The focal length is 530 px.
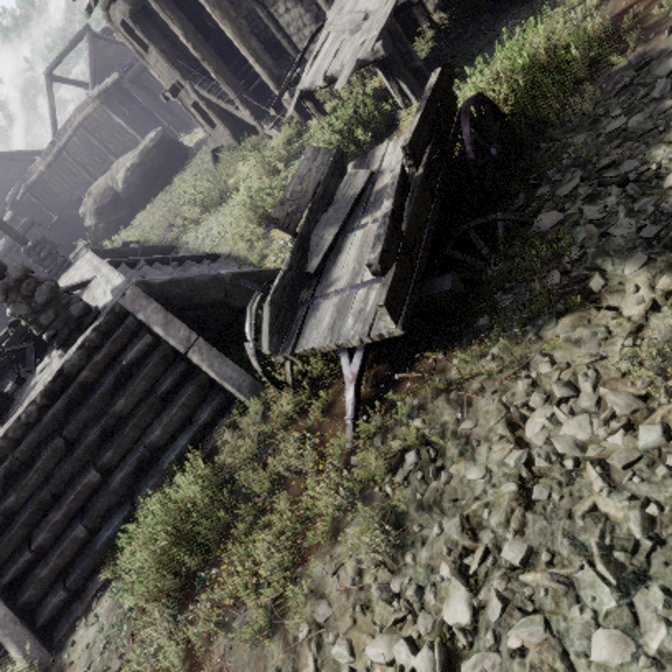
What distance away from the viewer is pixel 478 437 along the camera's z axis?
3645 mm

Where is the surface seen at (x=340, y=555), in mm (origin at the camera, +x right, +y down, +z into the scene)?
(19, 1592, 3781)

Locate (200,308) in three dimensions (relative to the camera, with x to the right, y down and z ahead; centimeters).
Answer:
(-189, -37, 716)

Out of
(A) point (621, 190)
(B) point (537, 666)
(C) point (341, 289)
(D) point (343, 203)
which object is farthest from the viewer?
(D) point (343, 203)

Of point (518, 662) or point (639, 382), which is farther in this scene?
point (639, 382)

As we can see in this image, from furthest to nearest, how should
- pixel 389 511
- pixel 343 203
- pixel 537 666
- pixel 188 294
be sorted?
pixel 188 294
pixel 343 203
pixel 389 511
pixel 537 666

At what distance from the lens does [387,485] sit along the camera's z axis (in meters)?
3.91

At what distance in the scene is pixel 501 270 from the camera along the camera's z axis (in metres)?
4.38

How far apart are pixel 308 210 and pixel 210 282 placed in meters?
2.01

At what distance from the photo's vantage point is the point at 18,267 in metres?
6.63

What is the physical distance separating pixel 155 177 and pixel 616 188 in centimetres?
2445

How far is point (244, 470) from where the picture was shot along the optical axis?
5102 mm

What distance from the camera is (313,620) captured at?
3.58 m

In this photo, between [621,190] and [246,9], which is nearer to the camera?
[621,190]

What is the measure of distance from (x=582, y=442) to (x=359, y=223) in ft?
10.7

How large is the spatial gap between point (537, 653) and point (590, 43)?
598cm

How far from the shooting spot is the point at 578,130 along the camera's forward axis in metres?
5.16

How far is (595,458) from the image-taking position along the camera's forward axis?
9.93ft

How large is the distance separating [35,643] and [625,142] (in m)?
7.61

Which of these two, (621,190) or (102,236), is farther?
(102,236)

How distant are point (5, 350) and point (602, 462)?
341 inches

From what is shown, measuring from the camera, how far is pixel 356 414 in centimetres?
454

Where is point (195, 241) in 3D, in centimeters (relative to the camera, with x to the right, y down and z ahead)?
(-362, -239, 1330)
